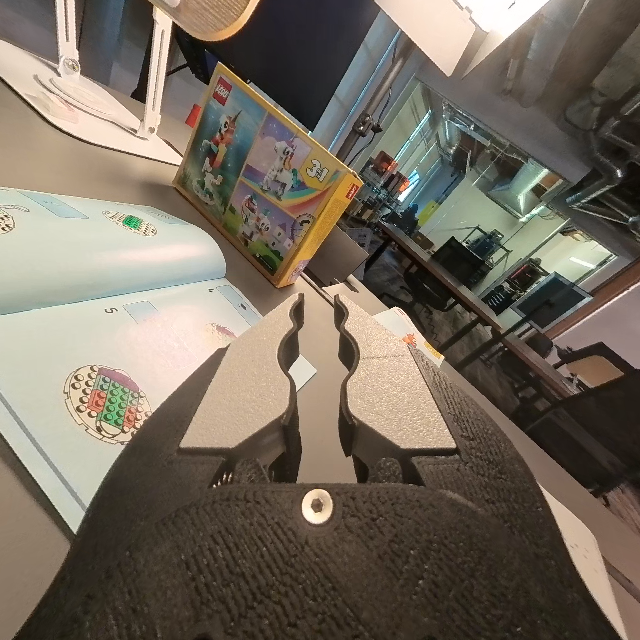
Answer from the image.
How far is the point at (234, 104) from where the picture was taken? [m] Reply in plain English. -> 0.28 metres.
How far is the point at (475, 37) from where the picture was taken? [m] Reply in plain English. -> 0.46 metres.
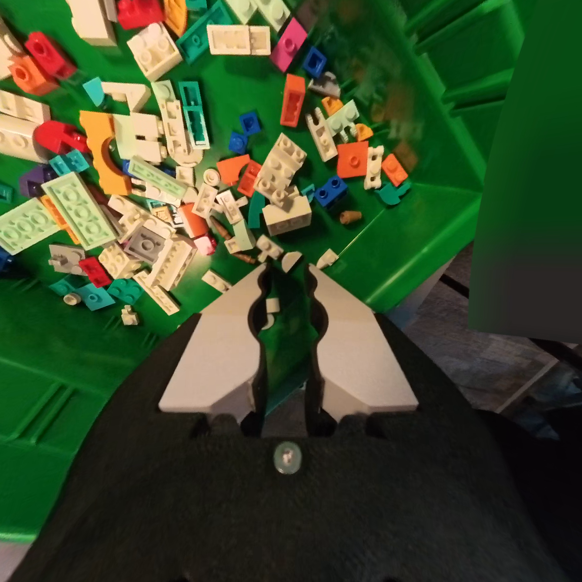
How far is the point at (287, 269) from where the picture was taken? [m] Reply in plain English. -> 0.16 metres.
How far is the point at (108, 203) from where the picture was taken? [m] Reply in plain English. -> 0.12 metres.
